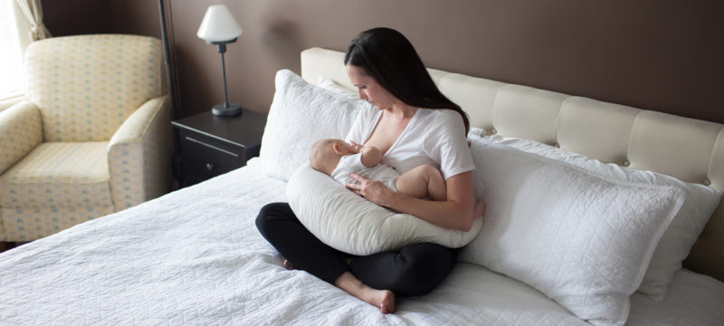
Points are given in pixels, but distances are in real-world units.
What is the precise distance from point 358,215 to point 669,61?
3.39 feet

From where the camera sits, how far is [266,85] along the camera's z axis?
2.88 m

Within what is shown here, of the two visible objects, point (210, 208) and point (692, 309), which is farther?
point (210, 208)

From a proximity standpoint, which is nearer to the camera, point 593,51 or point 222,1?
point 593,51

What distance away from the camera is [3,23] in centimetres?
297

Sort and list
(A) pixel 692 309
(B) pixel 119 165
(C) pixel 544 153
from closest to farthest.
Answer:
(A) pixel 692 309
(C) pixel 544 153
(B) pixel 119 165

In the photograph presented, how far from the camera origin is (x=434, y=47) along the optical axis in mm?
2154

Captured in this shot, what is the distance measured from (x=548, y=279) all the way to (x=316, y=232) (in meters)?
0.62

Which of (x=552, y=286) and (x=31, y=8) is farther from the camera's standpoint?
(x=31, y=8)

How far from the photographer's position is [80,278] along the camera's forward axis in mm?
1430

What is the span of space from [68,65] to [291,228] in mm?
1986

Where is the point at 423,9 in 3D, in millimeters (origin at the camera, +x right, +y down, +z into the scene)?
(240, -604, 2141)

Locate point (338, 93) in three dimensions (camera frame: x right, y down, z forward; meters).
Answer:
(-0.09, -0.27, 2.11)

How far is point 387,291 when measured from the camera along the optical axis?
136 cm

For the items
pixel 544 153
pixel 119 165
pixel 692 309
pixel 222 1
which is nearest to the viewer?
pixel 692 309

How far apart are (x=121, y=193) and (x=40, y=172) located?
365mm

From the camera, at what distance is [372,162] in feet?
5.20

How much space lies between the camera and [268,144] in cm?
204

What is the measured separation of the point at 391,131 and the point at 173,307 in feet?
2.58

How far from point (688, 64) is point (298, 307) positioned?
130 centimetres

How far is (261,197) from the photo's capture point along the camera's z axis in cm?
191

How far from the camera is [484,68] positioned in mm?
2027

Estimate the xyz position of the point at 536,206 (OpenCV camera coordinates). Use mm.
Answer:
(458, 115, 1429)
